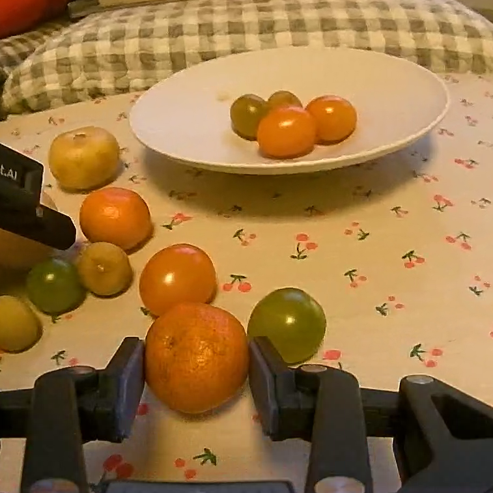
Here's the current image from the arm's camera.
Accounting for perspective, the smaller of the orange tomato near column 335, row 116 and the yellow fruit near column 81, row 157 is the orange tomato.
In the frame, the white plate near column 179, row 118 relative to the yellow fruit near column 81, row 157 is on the right.
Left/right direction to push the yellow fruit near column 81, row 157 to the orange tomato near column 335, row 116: right.
